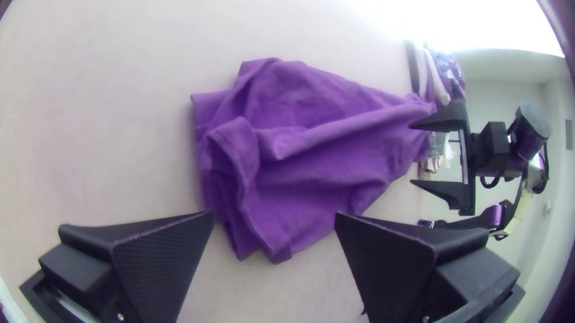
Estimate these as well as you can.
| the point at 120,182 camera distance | 11.7 cm. |
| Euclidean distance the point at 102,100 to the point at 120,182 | 6.1 cm. |
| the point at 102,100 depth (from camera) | 10.3 cm. |
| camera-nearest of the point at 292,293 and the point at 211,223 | The point at 211,223. |
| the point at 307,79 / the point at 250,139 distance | 7.6 cm. |
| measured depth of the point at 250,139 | 12.6 cm. |
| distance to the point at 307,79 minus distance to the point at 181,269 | 8.7 cm. |
